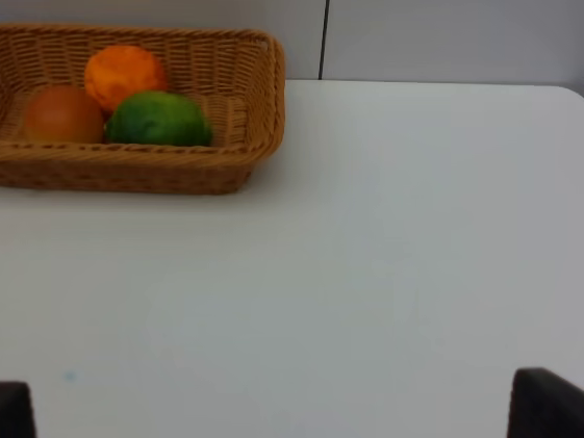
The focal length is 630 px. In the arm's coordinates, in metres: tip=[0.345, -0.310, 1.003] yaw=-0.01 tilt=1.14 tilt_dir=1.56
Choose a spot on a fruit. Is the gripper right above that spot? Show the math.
Fruit: pixel (154, 118)
Where the gripper would land: below the image
Offset right in the image: about -0.070 m
Offset up in the image: about 0.367 m
Image right, in the arm's axes = (cos(yaw), sin(yaw)) = (cos(-0.01), sin(-0.01)) = (1.000, -0.010)
Image up, in the arm's axes = (-sin(yaw), cos(yaw)) = (0.010, 1.000)
Move = offset right * image right + offset up * image up = -0.070 * (1.000, -0.010) + 0.367 * (0.010, 1.000) = (-0.066, 0.368) m
Goal = tip + move = (0.345, -0.310) + (-0.066, 0.368) = (0.279, 0.058) m
Length of the move = sqrt((-0.066)^2 + 0.368^2) = 0.374 m
Lined up (within 0.02 m)? 0.374 >= 0.02, so no
